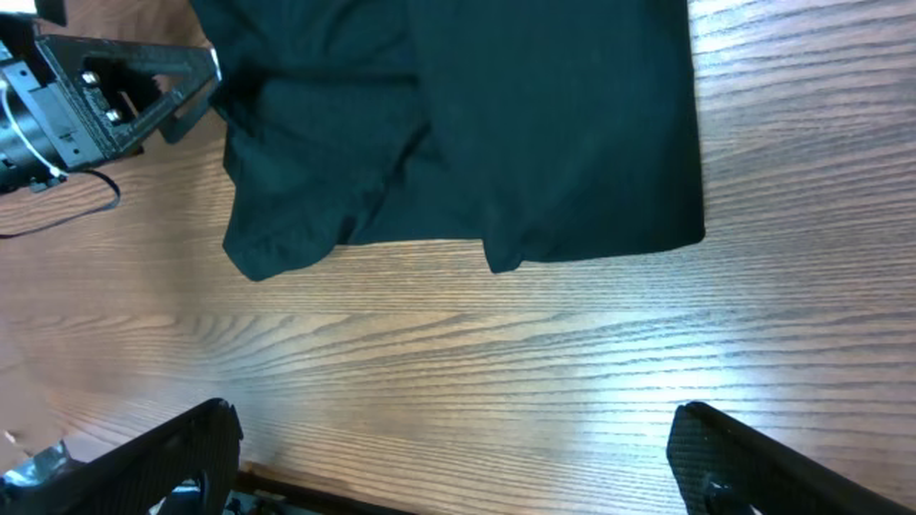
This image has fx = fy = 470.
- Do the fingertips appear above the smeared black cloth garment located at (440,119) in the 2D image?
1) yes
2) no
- 2
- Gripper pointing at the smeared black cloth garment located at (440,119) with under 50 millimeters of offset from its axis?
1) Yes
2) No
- 1
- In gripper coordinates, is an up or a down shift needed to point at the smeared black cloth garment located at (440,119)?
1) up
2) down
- 1
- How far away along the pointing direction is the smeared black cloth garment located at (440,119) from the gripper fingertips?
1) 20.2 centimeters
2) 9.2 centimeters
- 1
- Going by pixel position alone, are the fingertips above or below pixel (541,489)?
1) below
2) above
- 2
